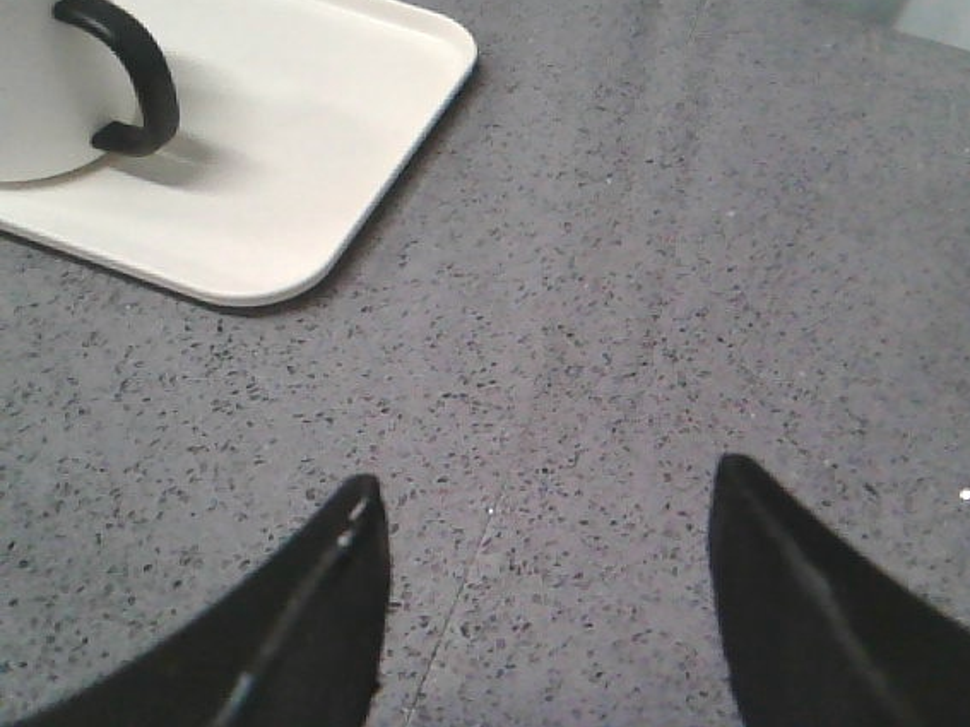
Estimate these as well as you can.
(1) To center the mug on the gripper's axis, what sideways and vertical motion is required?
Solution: Left: 17.3 cm and up: 4.5 cm.
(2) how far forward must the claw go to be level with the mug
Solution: 22.0 cm.
